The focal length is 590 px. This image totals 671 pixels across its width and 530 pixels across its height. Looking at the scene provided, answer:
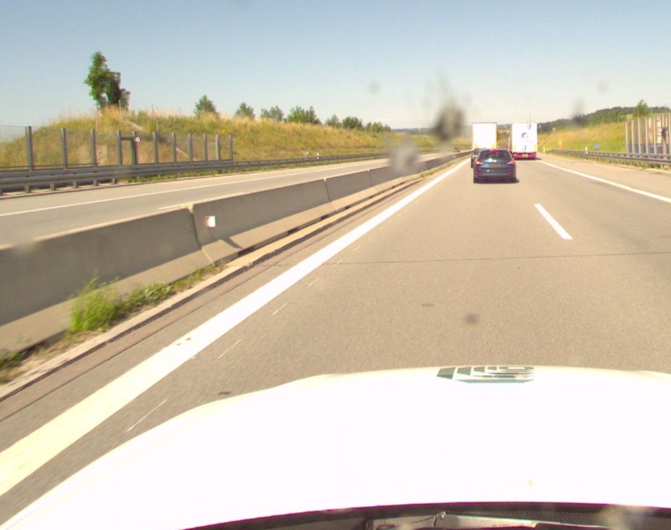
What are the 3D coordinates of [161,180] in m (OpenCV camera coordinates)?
(-8.89, -4.67, 34.69)

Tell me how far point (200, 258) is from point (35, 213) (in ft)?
44.2

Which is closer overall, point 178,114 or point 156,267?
point 156,267

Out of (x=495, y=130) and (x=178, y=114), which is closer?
(x=178, y=114)

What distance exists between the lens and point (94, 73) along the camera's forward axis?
39.4 meters

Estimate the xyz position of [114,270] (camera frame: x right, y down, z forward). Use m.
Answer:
(-1.99, -0.01, 6.42)

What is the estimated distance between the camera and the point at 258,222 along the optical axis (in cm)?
976

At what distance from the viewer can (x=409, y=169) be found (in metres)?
26.7

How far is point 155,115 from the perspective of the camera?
4941 centimetres

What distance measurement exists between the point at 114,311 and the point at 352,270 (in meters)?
2.70

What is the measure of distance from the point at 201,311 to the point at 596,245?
17.9 ft

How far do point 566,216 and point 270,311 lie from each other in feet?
26.4

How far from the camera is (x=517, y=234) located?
9.88 meters

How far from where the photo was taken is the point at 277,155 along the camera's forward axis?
58.9 metres

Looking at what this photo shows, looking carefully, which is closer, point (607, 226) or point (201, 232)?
point (201, 232)

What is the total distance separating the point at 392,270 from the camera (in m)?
7.50

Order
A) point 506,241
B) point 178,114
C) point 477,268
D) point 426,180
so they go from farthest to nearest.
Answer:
point 178,114
point 426,180
point 506,241
point 477,268

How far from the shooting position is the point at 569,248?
8307 millimetres

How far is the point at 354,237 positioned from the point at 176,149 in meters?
37.1

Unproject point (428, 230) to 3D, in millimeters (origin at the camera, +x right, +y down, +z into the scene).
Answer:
(1696, -577, 10737)

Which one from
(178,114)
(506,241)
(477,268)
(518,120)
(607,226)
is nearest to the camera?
(477,268)

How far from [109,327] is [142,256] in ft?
4.16

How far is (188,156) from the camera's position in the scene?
44.7 metres
